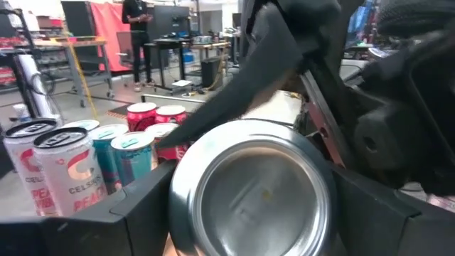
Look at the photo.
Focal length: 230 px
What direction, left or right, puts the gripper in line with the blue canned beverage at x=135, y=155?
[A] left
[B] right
A

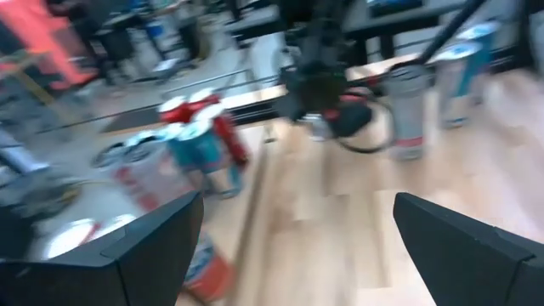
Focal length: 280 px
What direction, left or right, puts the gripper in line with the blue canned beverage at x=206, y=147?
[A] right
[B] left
B

